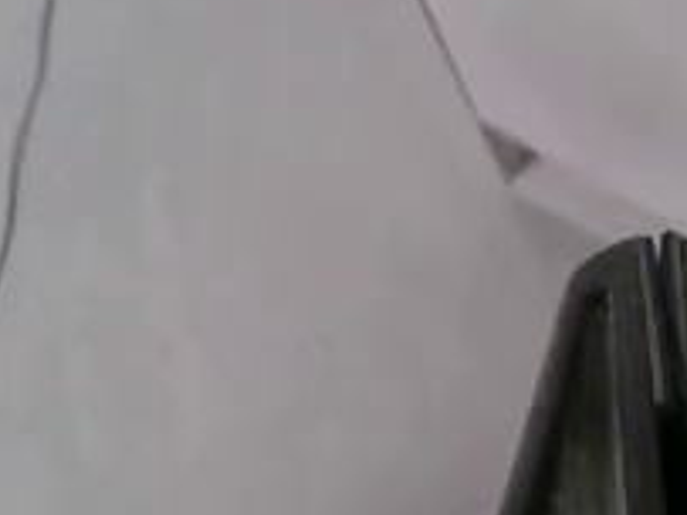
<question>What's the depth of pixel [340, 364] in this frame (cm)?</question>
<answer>112.6 cm</answer>
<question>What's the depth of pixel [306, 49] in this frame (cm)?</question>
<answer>126.5 cm</answer>
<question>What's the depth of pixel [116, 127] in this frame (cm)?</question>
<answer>132.4 cm</answer>
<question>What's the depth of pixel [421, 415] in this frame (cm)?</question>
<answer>107.7 cm</answer>
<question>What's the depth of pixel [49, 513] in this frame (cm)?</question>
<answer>119.9 cm</answer>
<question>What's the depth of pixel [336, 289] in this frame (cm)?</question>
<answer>115.5 cm</answer>
